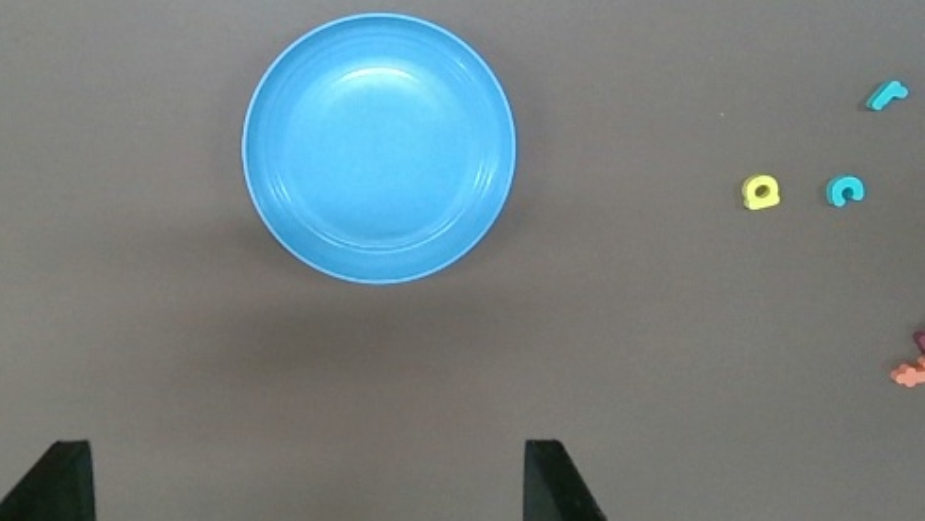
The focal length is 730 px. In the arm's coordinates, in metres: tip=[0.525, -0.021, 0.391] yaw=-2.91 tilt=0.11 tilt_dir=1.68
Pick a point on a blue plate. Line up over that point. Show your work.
Blue plate: at (380, 148)
Going straight down, the gripper lands at: (349, 160)
Offset right in the image ≈ 0.022 m
Offset up in the image ≈ 0.008 m
Image right, in the arm's axes = (cos(yaw), sin(yaw)) = (cos(-2.91), sin(-2.91)) = (-0.973, -0.230)
Image up, in the arm's axes = (-sin(yaw), cos(yaw)) = (0.230, -0.973)
Move = offset right × image right + offset up × image up = 0.022 × (-0.973, -0.230) + 0.008 × (0.230, -0.973) = (-0.020, -0.013) m
Goal = tip + move = (0.525, -0.021) + (-0.020, -0.013) = (0.505, -0.034) m
Distance to move = √((-0.020)² + (-0.013)²) = 0.024 m
Lined up before moving (within 0.02 m)? 0.024 ≥ 0.02, so no
